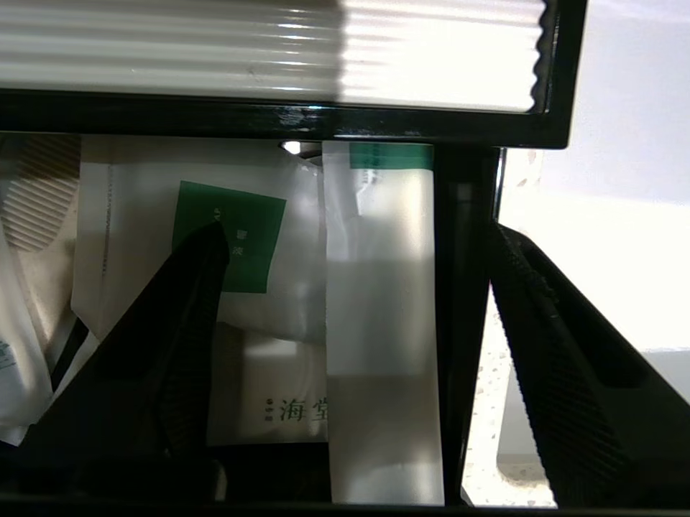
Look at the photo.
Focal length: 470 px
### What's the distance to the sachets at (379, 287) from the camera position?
approximately 11.9 cm

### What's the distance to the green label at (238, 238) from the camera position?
approximately 12.3 cm

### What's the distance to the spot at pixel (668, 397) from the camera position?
approximately 7.6 cm

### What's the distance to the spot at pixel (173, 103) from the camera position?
approximately 9.2 cm

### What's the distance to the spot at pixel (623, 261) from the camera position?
approximately 36.3 cm

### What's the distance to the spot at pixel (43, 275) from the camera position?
approximately 13.5 cm

